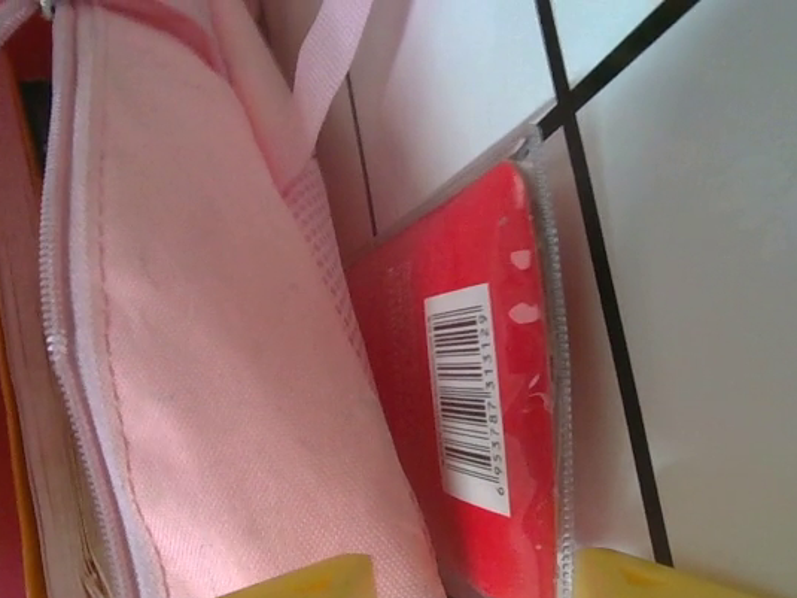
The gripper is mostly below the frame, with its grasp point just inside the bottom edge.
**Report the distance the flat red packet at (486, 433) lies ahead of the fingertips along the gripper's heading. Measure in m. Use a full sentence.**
Counting only the direction the gripper points, the flat red packet at (486, 433) is ahead of the jaw tips by 0.023 metres.

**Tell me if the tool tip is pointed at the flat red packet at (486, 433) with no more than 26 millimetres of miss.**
yes

